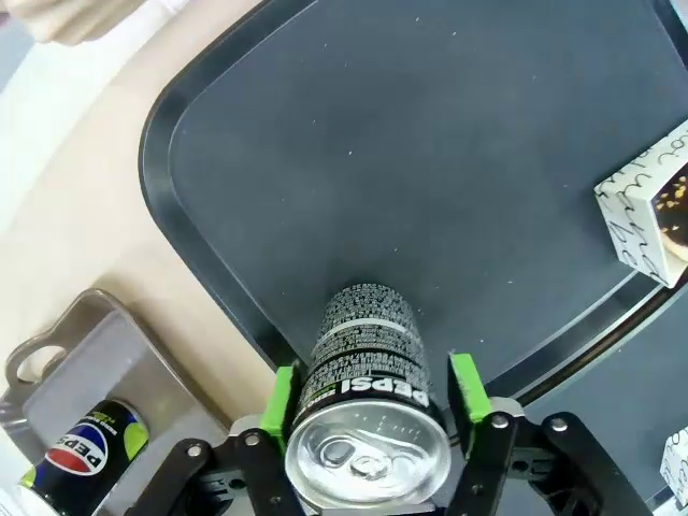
> Let me check the distance from the spot at pixel [38, 63] to the spot at pixel [562, 263]. Give it in mm. No need to be exact. Digits only.
379
> At what distance from the camera does the spot at pixel [624, 448] appear (mm)? No need to be exact. Digits only.
238
> How far does the spot at pixel [82, 318] lie from the point of view of this shot (mm)? No need to be exact. Digits only.
227
> I'm trying to figure out if the spot at pixel [399, 177] or the spot at pixel [527, 488] is closer to the camera. Which?
spot at pixel [399, 177]
> How distant is the spot at pixel [527, 488] from the spot at pixel [82, 318] (mm)? No need to be exact. Digits only.
361
> How far is the spot at pixel [562, 263] from me, looking through this camera (mm)? No need to be exact. Digits only.
202
> Say how far the spot at pixel [399, 177] is from the spot at pixel [635, 420]. Give it in mm. No need to be exact. Digits only.
267
